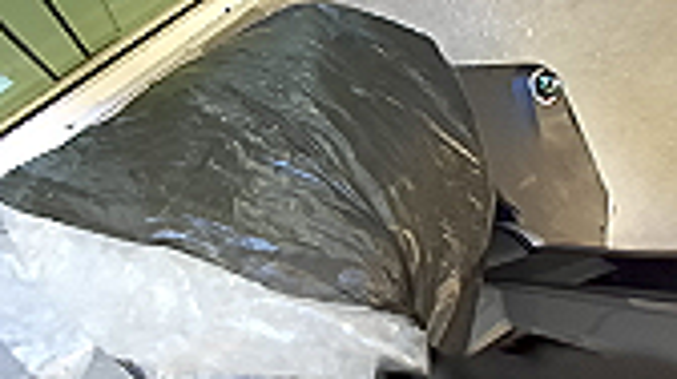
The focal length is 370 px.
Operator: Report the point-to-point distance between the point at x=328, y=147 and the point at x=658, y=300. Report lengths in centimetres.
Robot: 23.9cm.
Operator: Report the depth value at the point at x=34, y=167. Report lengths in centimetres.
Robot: 17.0cm.
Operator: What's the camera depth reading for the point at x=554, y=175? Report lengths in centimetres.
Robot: 53.7cm.
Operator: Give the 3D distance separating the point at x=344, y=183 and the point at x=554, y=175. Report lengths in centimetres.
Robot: 49.5cm.
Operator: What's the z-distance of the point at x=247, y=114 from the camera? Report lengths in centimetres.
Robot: 17.5cm.
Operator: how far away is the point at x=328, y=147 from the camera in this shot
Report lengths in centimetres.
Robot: 16.4cm.
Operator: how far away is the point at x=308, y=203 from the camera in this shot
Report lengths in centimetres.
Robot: 14.7cm.
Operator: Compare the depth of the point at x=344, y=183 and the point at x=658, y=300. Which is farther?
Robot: The point at x=658, y=300.
